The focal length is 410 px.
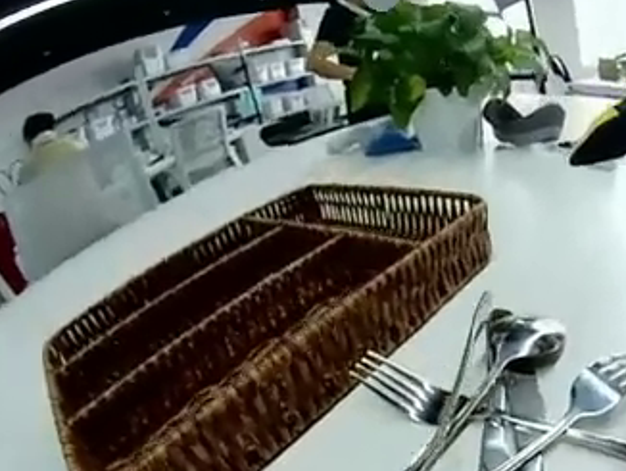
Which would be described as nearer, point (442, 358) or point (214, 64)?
point (442, 358)

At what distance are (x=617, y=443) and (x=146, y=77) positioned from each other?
181.44 inches

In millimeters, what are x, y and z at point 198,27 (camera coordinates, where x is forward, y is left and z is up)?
(4208, 1387, 2484)

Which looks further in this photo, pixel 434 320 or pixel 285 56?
pixel 285 56

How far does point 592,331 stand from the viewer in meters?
0.211

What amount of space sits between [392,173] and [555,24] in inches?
195.84

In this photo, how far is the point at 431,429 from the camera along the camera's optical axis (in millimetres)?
183

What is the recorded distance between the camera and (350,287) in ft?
1.090

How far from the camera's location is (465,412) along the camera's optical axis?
18.1cm

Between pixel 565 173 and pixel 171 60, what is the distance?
450.6 centimetres

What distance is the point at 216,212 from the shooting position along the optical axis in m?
0.755

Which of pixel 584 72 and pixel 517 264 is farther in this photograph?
pixel 584 72

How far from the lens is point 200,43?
4258 mm

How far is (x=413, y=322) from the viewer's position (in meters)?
0.260

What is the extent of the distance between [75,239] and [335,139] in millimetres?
771

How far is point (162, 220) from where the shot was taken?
861mm

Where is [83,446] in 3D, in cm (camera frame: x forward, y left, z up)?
(19.5, 14.7, -11.7)

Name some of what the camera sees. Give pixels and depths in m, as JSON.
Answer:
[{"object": "brown wicker tray", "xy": [244, 339], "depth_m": 0.279}, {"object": "potted green plant", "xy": [436, 20], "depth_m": 0.619}]
